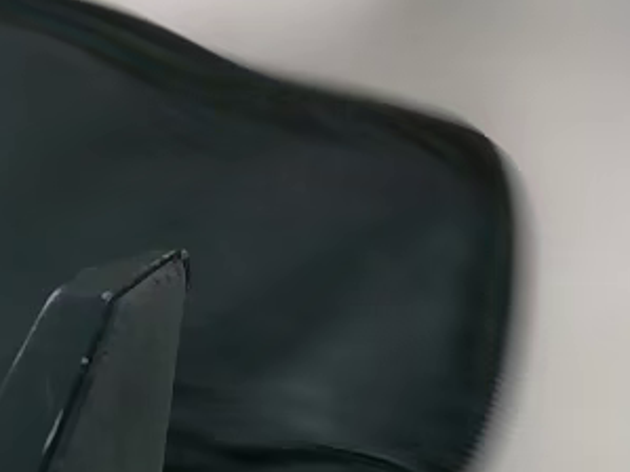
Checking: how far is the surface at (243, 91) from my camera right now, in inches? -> 10 inches
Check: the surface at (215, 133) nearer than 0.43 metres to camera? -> yes
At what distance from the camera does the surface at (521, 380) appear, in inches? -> 7 inches
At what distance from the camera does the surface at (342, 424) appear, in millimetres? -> 171 millimetres
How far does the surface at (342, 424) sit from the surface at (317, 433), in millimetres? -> 5 millimetres
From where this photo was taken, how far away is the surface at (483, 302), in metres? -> 0.19 metres
